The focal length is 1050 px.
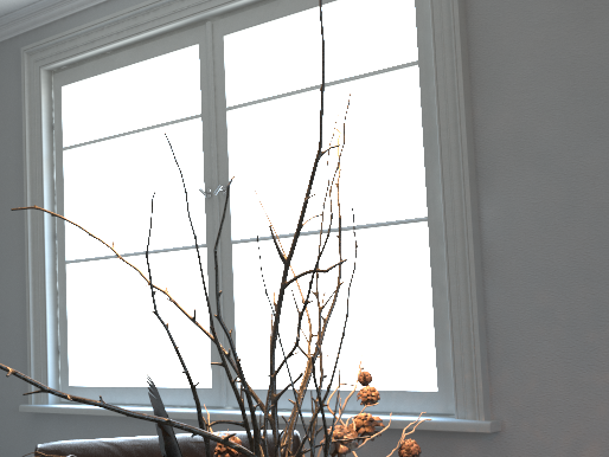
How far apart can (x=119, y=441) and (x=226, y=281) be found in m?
1.32

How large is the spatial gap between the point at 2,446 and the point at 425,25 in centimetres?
312

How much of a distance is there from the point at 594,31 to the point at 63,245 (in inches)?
112

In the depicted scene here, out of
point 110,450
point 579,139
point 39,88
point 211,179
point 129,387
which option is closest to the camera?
point 110,450

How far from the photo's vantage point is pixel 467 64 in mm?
3543

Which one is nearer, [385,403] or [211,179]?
[385,403]

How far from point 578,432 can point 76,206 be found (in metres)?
2.93

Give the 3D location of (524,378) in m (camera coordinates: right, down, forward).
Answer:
(0.70, 0.48, 3.37)

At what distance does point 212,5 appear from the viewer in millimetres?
4369

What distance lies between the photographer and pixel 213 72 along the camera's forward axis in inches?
174

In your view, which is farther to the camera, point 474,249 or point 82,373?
point 82,373

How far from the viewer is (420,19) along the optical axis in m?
3.73

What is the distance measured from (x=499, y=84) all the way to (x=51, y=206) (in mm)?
2556

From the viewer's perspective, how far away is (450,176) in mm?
3556

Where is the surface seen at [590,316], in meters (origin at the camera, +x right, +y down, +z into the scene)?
(0.87, 0.27, 3.23)

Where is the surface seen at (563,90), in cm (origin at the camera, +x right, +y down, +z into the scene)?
(81, -43, 331)

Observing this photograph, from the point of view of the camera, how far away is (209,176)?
442 centimetres

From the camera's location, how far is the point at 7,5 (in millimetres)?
5131

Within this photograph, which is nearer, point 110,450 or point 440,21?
point 110,450

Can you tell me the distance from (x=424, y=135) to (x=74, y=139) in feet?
7.39

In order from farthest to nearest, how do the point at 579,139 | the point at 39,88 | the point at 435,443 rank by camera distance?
the point at 39,88
the point at 435,443
the point at 579,139

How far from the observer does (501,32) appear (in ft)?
11.4

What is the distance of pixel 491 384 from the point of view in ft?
11.3
